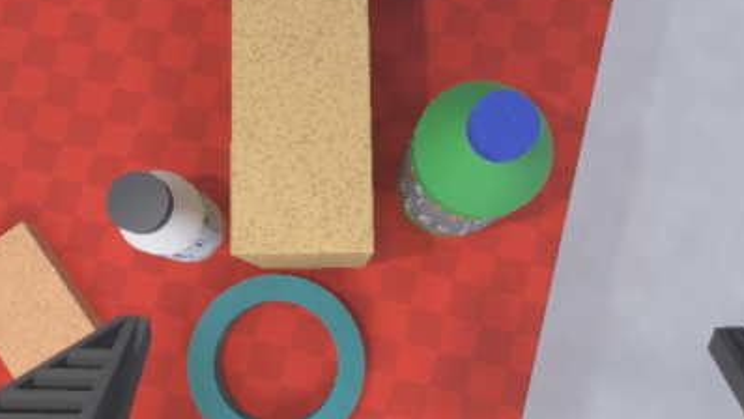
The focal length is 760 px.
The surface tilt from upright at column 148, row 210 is 90 deg.
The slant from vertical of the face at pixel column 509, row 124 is 90 deg.
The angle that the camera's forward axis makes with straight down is 7 deg.
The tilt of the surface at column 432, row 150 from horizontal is 57 deg.
